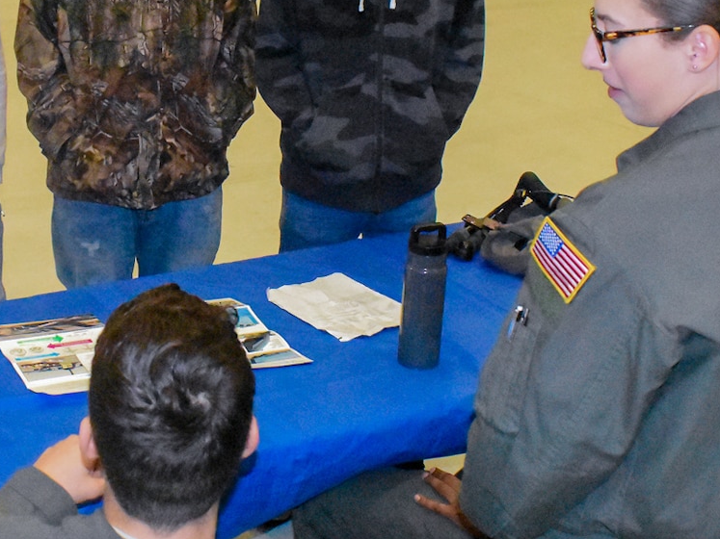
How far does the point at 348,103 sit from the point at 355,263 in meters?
0.42

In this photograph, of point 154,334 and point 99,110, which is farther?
point 99,110

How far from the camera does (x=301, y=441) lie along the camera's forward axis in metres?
2.25

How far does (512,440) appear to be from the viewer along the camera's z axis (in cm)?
175

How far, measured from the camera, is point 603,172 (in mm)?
5797

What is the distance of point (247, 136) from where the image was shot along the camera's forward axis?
613 cm

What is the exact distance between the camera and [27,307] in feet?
8.67

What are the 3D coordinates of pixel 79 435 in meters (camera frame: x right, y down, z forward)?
(-0.33, 0.20, 1.61)

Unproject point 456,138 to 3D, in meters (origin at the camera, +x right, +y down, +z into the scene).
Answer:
(0.42, -0.58, 6.12)

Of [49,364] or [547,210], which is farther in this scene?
[547,210]

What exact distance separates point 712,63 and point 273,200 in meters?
3.65

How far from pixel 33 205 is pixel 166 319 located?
379cm

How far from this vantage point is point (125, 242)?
318cm

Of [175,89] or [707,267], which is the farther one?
[175,89]

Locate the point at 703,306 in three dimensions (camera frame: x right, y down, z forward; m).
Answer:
(0.39, 0.04, 1.61)

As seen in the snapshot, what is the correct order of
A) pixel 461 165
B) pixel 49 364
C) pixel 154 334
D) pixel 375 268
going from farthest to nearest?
pixel 461 165 → pixel 375 268 → pixel 49 364 → pixel 154 334

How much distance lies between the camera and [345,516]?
2571 millimetres

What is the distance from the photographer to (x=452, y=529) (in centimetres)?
248

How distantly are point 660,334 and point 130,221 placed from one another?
5.87 ft

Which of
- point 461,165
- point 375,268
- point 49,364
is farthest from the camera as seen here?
point 461,165

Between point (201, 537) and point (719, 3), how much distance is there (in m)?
0.88

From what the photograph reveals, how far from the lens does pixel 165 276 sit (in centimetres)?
289

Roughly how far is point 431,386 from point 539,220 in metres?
0.70
